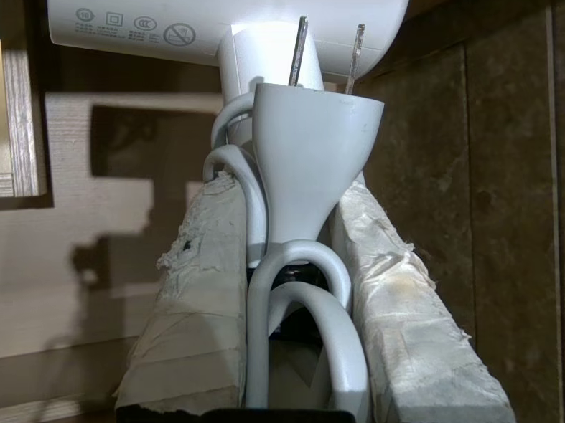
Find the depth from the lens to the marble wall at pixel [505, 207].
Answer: The camera sees the marble wall at pixel [505, 207] at a depth of 0.40 m.
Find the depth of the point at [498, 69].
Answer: The camera sees the point at [498, 69] at a depth of 0.40 m.
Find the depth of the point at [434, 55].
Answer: The camera sees the point at [434, 55] at a depth of 0.46 m.
